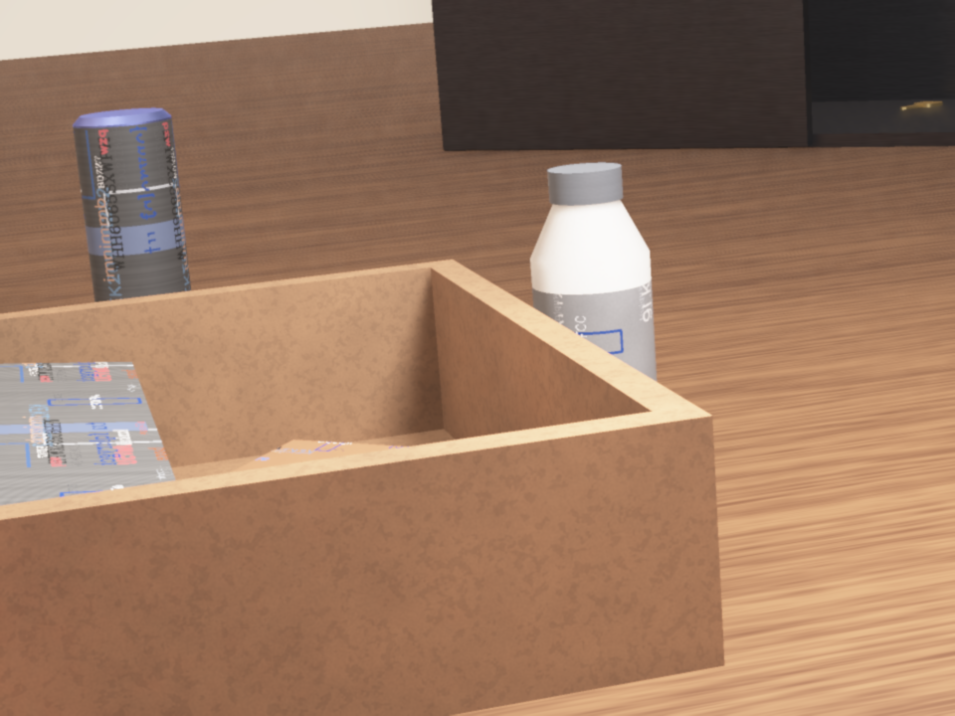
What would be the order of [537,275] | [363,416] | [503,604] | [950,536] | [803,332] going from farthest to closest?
[803,332] > [363,416] > [537,275] > [950,536] > [503,604]

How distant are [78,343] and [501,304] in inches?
7.24

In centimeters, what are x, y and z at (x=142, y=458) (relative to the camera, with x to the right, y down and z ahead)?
(-10.7, 3.2, 57.3)

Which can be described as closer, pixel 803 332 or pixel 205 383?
pixel 205 383

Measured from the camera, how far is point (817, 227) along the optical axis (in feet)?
4.086

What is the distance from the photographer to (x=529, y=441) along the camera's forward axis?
1.615 ft

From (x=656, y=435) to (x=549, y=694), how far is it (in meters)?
0.080

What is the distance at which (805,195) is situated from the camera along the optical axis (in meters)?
1.393

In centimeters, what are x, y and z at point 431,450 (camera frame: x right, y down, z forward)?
(-1.3, 2.5, 49.0)

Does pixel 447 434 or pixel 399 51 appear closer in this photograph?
pixel 447 434

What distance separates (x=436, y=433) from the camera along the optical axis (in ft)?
2.567

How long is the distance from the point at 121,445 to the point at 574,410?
14.9cm

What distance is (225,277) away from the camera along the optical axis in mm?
1228

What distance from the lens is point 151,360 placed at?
749 mm

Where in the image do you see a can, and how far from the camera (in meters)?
[131,203], 0.961 meters

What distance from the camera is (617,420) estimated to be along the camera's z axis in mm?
506

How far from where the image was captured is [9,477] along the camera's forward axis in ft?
1.788

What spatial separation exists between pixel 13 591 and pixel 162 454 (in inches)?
4.76
